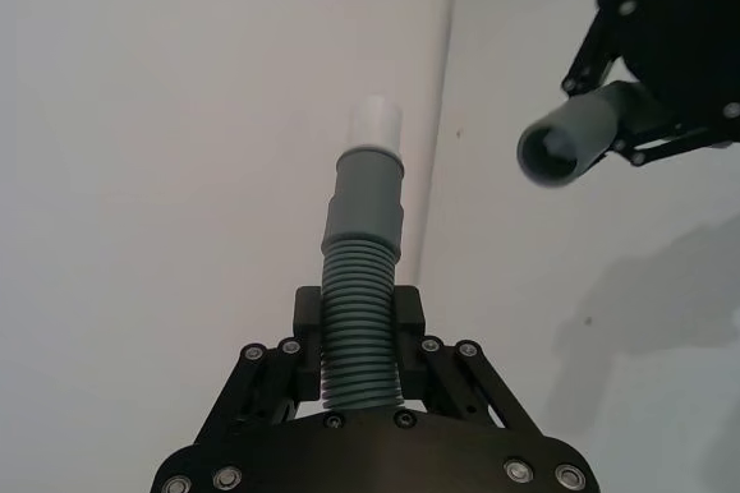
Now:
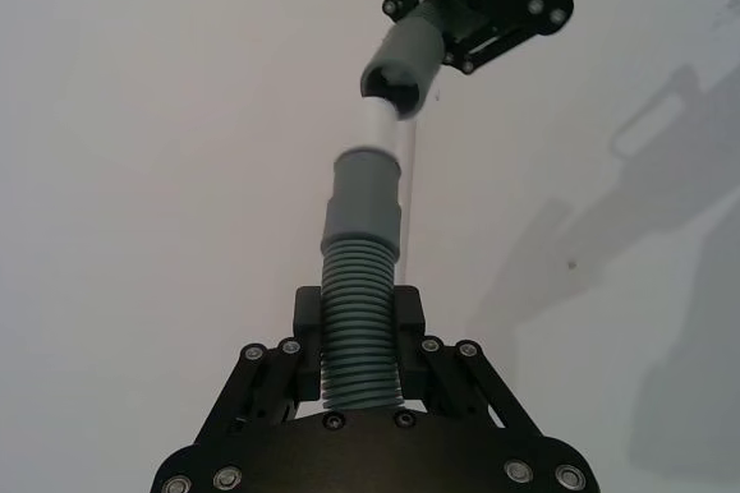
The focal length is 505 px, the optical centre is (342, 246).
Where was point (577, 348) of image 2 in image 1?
[590, 406]
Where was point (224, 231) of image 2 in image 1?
[238, 236]
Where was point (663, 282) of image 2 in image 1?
[687, 354]
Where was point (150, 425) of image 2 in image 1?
[142, 429]
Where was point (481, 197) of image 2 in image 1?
[501, 235]
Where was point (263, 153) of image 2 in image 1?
[286, 161]
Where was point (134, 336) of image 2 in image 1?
[136, 334]
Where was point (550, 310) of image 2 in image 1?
[565, 363]
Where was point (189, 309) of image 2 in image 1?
[195, 313]
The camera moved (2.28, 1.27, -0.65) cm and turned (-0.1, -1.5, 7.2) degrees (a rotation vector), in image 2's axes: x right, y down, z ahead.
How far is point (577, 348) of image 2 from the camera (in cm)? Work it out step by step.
Match in image 1: (590, 406)
Lens distortion: small
With the camera's turn undone = (590, 406) rotated by (0.1, 1.5, -7.2) degrees = (625, 374)
Shift in x = 625 - 577 = 48 px
Pixels from centre = 625 - 342 = 283 px
Depth = (focal length * move right - pixels from centre * move ahead) / shift = (505 * 2.28 - 283 * (-0.65)) / 48 = (1151.4 - (-183.95)) / 48 = 1335.35 / 48 = 27.8 cm
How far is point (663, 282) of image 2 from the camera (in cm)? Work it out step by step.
Match in image 1: (687, 354)
Lens distortion: small
With the camera's turn undone = (687, 354) rotated by (0.1, 1.5, -7.2) degrees = (718, 309)
Shift in x = 718 - 663 = 55 px
Pixels from centre = 718 - 342 = 376 px
Depth = (focal length * move right - pixels from centre * move ahead) / shift = (505 * 2.28 - 376 * (-0.65)) / 55 = (1151.4 - (-244.4)) / 55 = 1395.8 / 55 = 25.4 cm
